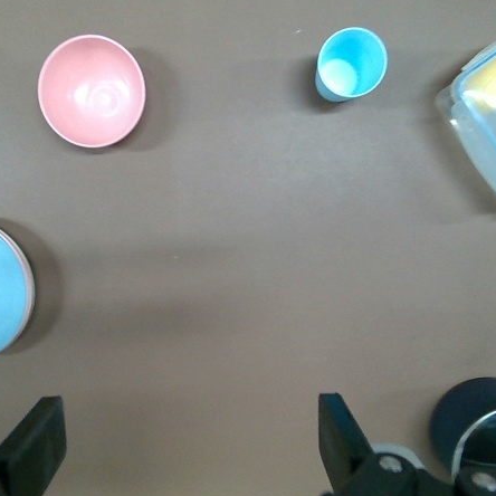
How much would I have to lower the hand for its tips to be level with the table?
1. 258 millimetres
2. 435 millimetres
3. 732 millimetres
2.
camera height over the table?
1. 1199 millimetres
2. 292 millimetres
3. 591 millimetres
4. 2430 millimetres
3.
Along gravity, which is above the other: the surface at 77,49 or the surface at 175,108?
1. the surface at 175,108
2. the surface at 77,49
2.
